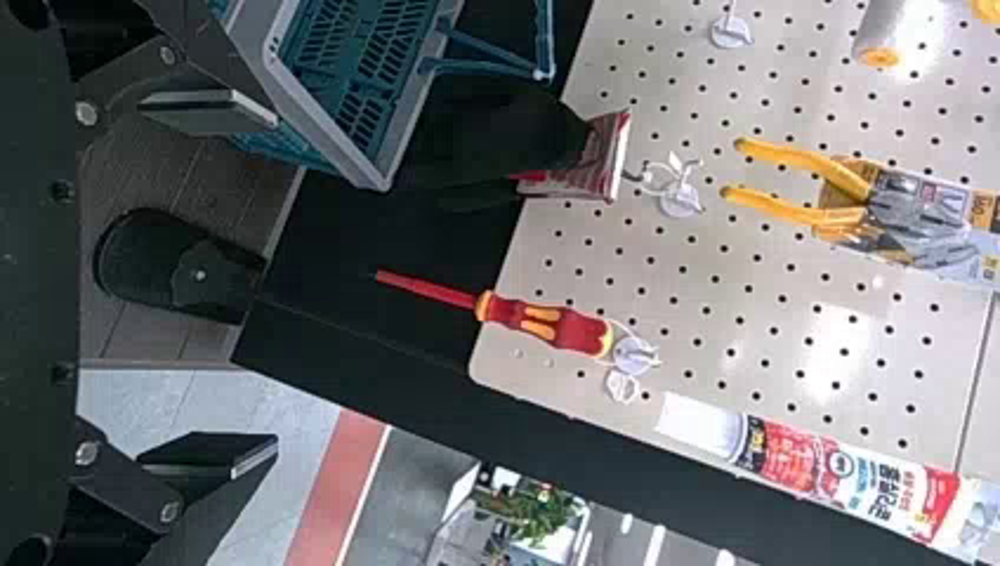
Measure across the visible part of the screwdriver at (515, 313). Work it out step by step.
Physical size ≈ 18.5 cm
Opposite edges: (379, 271), (609, 343)
Size in the image = sqrt((609 - 379)^2 + (343 - 271)^2) = 241 px
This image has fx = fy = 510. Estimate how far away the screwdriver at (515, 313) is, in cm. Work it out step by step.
Distance = focal length * physical size / size in the image = 510 * 18.5 / 241 = 39.1 cm
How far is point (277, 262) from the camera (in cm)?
56.0
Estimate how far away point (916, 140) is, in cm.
45.0
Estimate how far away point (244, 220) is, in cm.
52.1
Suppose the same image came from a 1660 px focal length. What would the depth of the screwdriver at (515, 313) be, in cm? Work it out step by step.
Distance = focal length * physical size / size in the image = 1660 * 18.5 / 241 = 127.4 cm
